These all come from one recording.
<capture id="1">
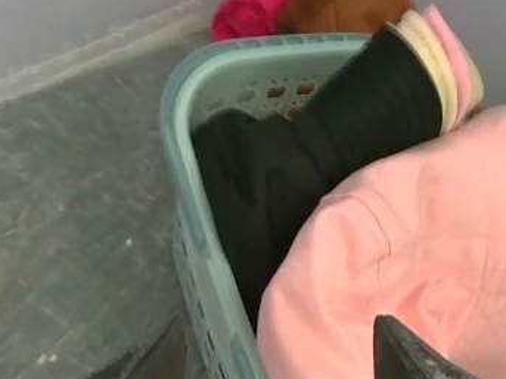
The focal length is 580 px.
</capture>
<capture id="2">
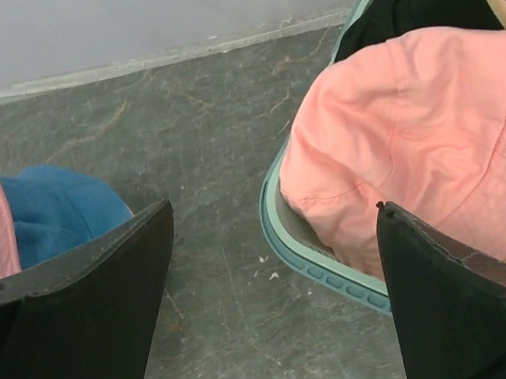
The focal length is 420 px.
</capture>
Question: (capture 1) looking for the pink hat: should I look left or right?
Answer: right

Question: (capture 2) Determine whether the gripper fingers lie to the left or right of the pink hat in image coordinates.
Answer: left

